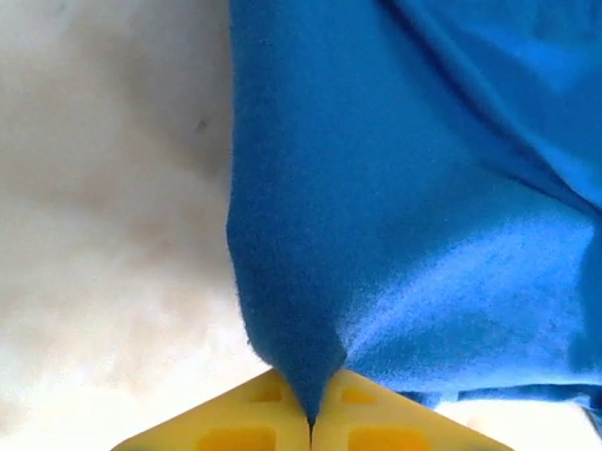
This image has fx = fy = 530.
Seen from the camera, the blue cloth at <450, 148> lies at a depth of 8.5in.
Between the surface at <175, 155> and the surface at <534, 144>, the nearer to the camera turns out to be the surface at <175, 155>.
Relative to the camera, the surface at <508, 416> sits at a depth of 10.1in.
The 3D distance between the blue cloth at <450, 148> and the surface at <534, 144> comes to 1.8in.
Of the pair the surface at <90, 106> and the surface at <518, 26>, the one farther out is the surface at <518, 26>.
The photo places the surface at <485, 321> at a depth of 8.4in.
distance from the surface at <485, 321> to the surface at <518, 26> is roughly 5.3in
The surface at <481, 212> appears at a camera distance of 8.1in.
